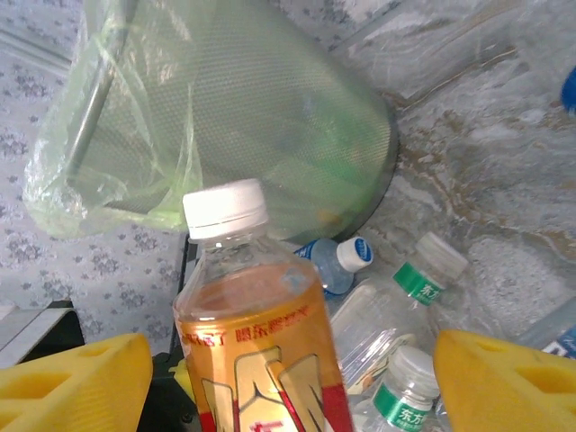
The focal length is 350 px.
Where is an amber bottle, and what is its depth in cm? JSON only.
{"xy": [252, 351], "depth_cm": 11.2}
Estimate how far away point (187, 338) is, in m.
0.123
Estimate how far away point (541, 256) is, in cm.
24.9
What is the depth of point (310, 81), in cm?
30.3
